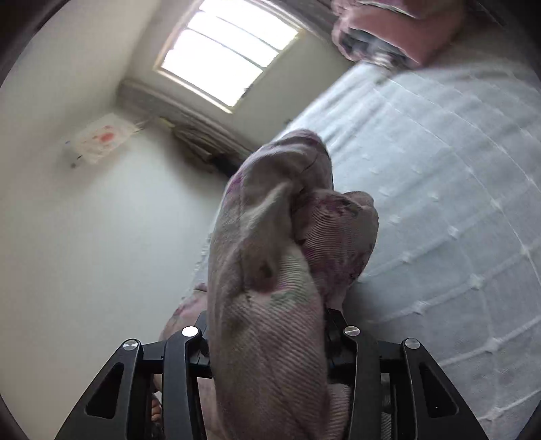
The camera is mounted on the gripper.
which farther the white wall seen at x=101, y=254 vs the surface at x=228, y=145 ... the surface at x=228, y=145
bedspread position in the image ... x=440, y=203
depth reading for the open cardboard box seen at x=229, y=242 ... not found
